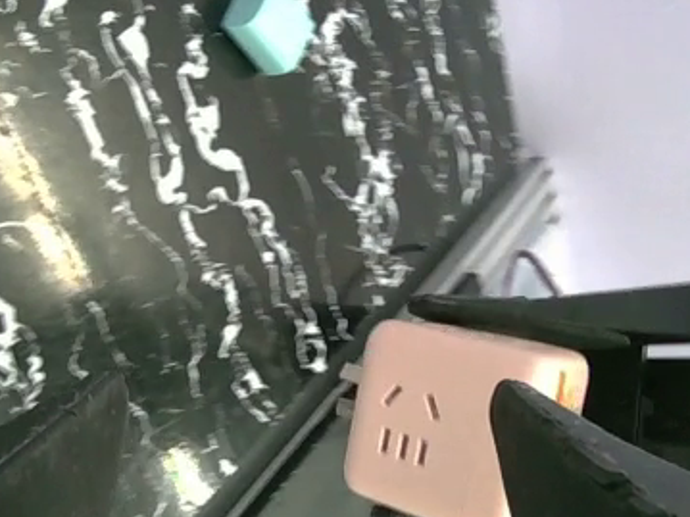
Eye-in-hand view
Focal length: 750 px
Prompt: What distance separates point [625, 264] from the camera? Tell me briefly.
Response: Around 87.0 cm.

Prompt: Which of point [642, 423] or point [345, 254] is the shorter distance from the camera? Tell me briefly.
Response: That would be point [642, 423].

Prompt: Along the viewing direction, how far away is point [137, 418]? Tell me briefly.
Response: Depth: 40.5 cm.

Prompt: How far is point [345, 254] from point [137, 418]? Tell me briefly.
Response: About 20.8 cm, straight-line.

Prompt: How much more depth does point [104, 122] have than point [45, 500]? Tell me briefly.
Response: Approximately 27.9 cm.

